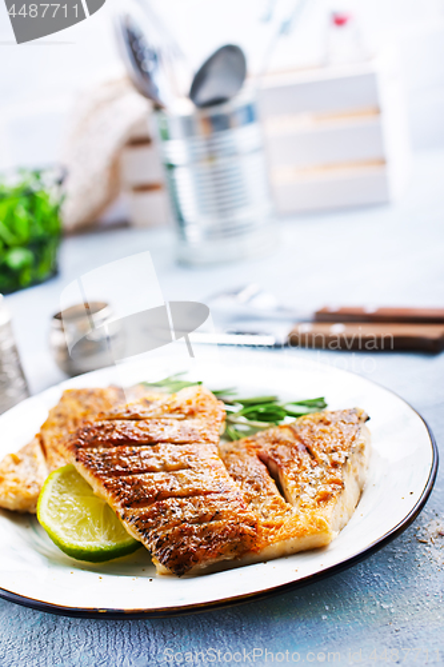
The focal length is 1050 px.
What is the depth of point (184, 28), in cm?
111.4
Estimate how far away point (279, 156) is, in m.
0.938
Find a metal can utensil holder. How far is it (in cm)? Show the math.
Pixel: (218, 182)
Endpoints: (206, 108), (230, 259)
Span in pixels = sqrt((230 - 206)^2 + (259 - 108)^2) = 153 px
True span: about 12.5 cm
Distance = focal length * true span / span in pixels = 1050 * 12.5 / 153 = 85.8 cm
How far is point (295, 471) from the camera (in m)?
0.466
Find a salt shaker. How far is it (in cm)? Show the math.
Pixel: (86, 338)
Endpoints: (52, 355), (118, 320)
Span in pixels = sqrt((118 - 52)^2 + (355 - 320)^2) = 75 px
True span: about 4.5 cm
Distance = focal length * true span / span in pixels = 1050 * 4.5 / 75 = 63.0 cm
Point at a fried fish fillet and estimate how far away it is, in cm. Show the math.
Pixel: (168, 479)
Endpoints: (115, 410), (228, 558)
Span in pixels = sqrt((228 - 115)^2 + (558 - 410)^2) = 186 px
True span: about 8.2 cm
Distance = focal length * true span / span in pixels = 1050 * 8.2 / 186 = 46.3 cm
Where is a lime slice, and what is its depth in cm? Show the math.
Pixel: (82, 519)
Endpoints: (44, 483), (119, 556)
Span in pixels = sqrt((119 - 44)^2 + (556 - 483)^2) = 105 px
True span: about 4.6 cm
Distance = focal length * true span / span in pixels = 1050 * 4.6 / 105 = 46.0 cm
